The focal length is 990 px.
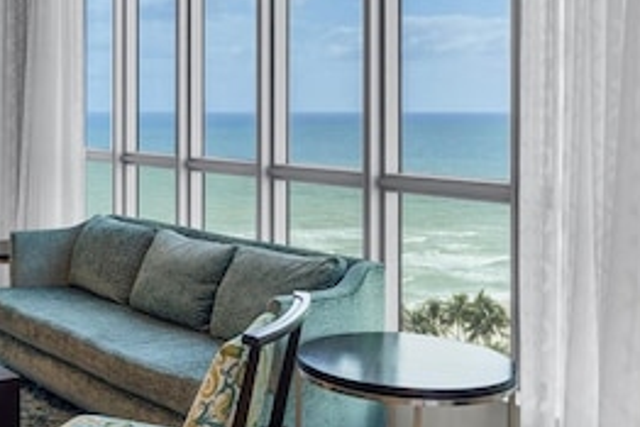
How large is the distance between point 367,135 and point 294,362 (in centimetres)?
147

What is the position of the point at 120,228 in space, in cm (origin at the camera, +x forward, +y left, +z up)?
(506, 103, -8)

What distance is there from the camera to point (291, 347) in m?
2.83

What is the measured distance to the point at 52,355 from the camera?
14.4ft

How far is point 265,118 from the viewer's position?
4.69 metres

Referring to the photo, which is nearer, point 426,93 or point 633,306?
point 633,306

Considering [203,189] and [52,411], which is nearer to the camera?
[52,411]

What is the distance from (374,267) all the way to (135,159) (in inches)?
93.5

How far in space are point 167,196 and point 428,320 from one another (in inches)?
80.5

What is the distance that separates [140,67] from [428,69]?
7.89 ft

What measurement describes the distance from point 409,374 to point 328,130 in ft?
5.51

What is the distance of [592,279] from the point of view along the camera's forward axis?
3176 mm

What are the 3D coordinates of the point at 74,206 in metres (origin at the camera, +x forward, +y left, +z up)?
(6.01, 1.51, 0.04)

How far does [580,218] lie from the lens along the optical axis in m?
3.19

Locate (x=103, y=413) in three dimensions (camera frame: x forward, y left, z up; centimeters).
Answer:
(404, 88, -81)

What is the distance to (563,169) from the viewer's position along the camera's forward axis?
3247 millimetres

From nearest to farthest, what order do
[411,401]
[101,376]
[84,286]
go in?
[411,401] → [101,376] → [84,286]

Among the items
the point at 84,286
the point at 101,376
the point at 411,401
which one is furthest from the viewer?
the point at 84,286

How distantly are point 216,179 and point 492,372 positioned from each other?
95.7 inches

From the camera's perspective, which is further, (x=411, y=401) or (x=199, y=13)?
(x=199, y=13)

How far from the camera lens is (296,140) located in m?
4.62

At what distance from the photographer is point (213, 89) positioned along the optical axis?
17.1 feet

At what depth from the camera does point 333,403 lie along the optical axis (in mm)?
3679
